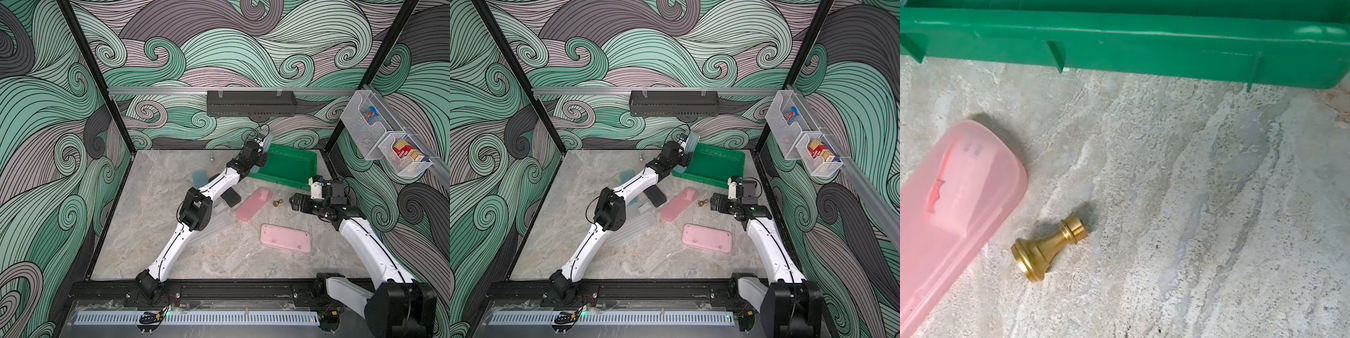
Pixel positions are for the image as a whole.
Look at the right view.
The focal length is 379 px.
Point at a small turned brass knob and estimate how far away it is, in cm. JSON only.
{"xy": [1047, 247], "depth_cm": 23.2}
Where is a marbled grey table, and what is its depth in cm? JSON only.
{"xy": [1283, 272], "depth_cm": 21.0}
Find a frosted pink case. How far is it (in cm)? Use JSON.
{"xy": [904, 266], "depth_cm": 25.7}
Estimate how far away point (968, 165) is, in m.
0.26
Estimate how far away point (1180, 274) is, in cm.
22.5
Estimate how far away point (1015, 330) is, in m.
0.25
